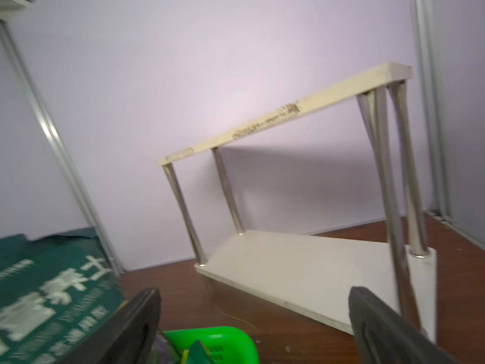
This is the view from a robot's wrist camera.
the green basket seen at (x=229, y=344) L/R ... Left.
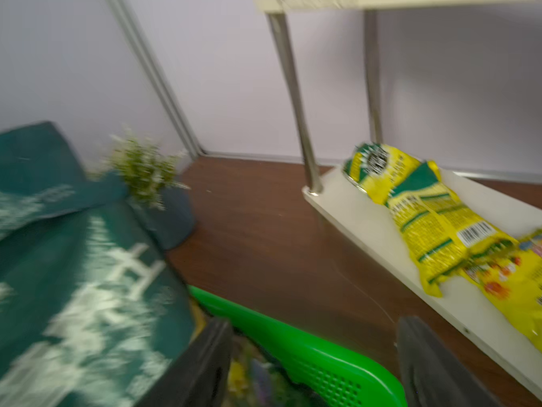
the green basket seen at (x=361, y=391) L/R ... Right.
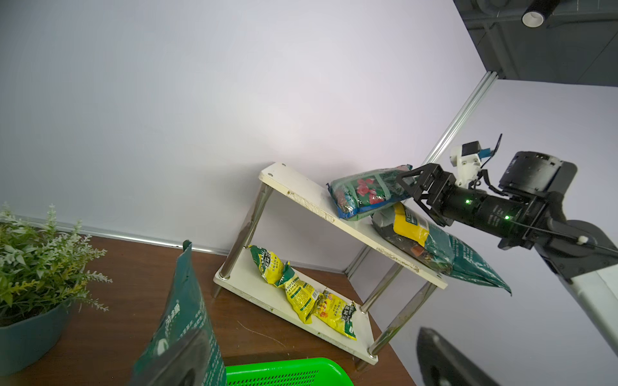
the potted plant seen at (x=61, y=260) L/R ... Left.
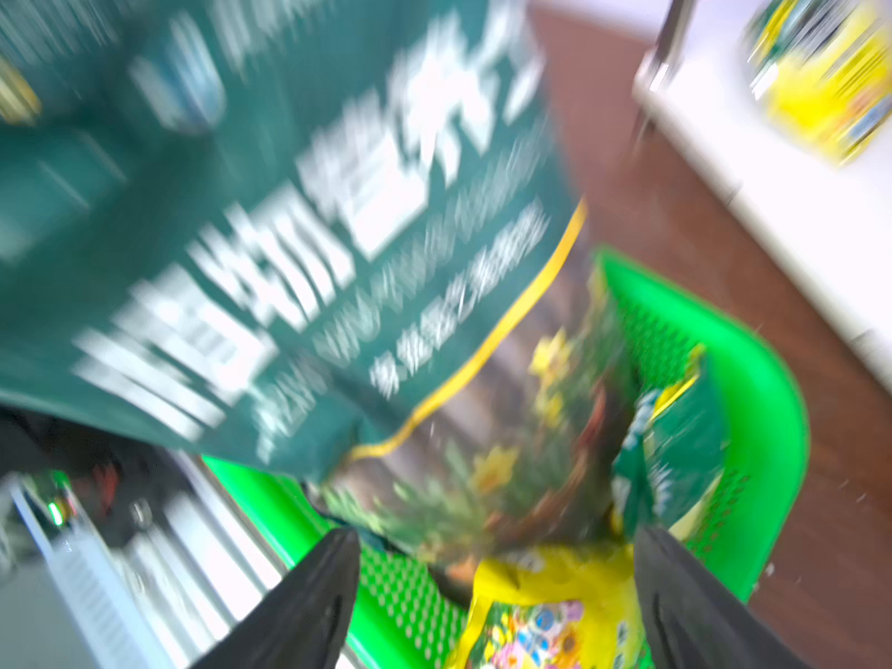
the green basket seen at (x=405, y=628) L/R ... Left.
